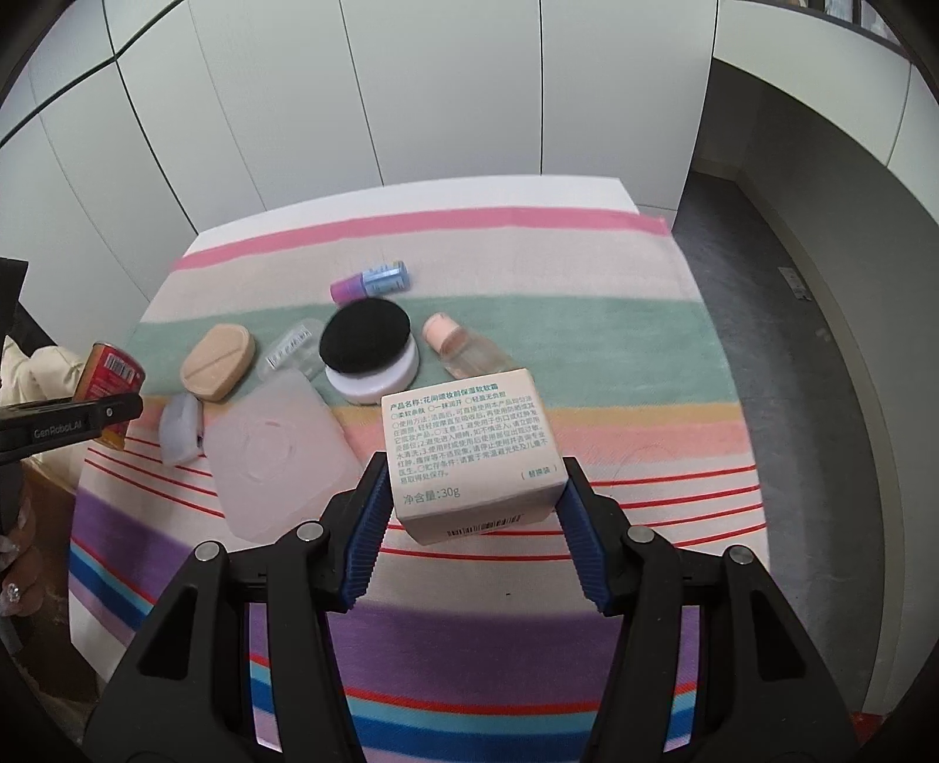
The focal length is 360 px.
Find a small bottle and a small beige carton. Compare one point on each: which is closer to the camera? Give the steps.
Small bottle: at (468, 353), depth ≈ 20.7 cm
Small beige carton: at (474, 459), depth ≈ 10.2 cm
Depths: 10.2 < 20.7
Closer to the camera: small beige carton
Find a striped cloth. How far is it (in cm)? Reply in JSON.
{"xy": [474, 650], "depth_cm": 13.1}
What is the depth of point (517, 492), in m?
0.096
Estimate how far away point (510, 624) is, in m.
0.137
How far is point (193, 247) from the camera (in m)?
0.354
